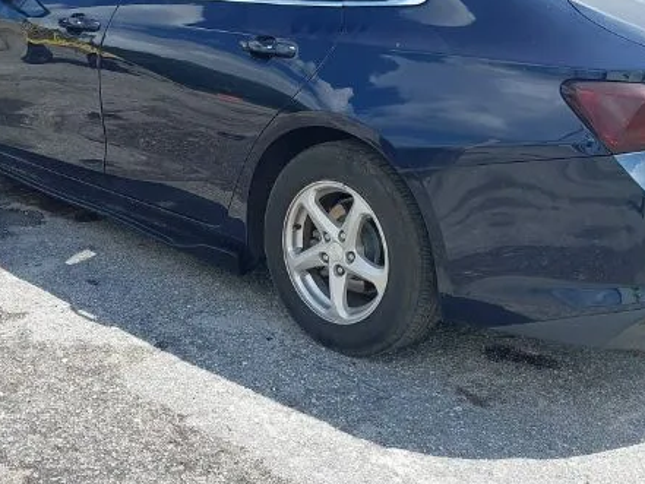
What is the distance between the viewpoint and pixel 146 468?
2.97m

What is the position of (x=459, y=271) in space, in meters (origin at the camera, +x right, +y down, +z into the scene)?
(0.42, 0.09, 3.23)

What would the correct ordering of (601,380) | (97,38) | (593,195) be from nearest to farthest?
(593,195) < (601,380) < (97,38)

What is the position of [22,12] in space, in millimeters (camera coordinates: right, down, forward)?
(-1335, -1023, 4672)

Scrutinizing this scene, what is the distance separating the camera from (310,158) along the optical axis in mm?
3534

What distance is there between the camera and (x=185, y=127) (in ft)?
12.9

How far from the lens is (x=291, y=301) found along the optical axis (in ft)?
12.4

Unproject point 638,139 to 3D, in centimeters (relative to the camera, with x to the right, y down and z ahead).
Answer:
(87, -28, 289)

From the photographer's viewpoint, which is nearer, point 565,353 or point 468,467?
point 468,467

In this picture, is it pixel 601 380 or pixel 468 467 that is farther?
pixel 601 380

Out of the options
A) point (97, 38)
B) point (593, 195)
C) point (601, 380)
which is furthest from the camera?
point (97, 38)

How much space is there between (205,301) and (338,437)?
1131 mm

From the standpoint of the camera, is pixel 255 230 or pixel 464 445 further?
pixel 255 230

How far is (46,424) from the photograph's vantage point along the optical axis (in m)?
3.18

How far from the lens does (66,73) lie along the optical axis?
14.6 feet

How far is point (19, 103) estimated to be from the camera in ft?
15.5

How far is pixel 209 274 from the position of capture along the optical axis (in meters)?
4.40

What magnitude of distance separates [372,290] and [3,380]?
49.2 inches

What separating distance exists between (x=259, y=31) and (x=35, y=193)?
217 cm

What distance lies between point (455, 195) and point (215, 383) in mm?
1010

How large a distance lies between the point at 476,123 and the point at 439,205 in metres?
0.27

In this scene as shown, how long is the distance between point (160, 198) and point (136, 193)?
0.15 meters

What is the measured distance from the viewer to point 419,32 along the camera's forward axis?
3.27 metres
